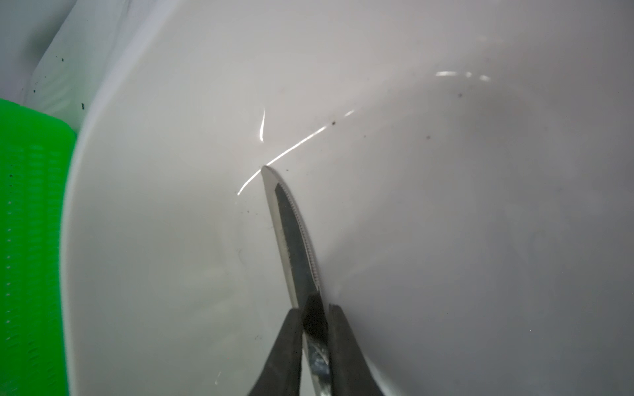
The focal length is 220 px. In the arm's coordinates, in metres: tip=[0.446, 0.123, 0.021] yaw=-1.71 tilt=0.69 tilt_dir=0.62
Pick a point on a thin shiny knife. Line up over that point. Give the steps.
Thin shiny knife: at (294, 242)
Spot straight below the gripper: (310, 318)
Gap right in the image ≈ -0.010 m
Gap up in the image ≈ 0.029 m
Image right, in the arm's axes = (cos(yaw), sin(yaw)) = (cos(-1.71), sin(-1.71)) = (-0.139, -0.990)
Image up, in the arm's axes = (-sin(yaw), cos(yaw)) = (0.990, -0.139)
Move = gap right × image right + gap up × image up = -0.010 × (-0.139, -0.990) + 0.029 × (0.990, -0.139) = (0.030, 0.006) m
Goal = tip + move = (0.446, 0.123) + (0.030, 0.006) = (0.476, 0.129) m
Distance to move = √(0.030² + 0.006²) = 0.031 m
Already lined up (within 0.02 m)? 0.031 ≥ 0.02, so no
